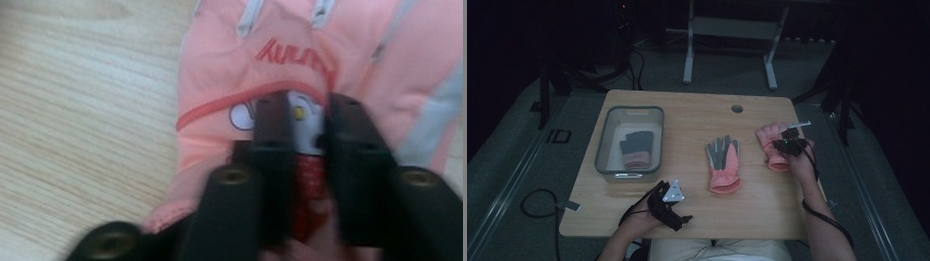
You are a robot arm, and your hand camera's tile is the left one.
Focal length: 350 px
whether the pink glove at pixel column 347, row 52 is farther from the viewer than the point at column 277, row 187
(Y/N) Y
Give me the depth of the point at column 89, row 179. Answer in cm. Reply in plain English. Estimated at 13.3 cm.
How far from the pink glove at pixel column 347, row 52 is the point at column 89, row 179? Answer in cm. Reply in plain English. It comes to 10.2 cm.
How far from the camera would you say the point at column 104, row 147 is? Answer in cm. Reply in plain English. About 13.7 cm.
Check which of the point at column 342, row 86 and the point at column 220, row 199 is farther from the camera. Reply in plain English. I'd go with the point at column 342, row 86.
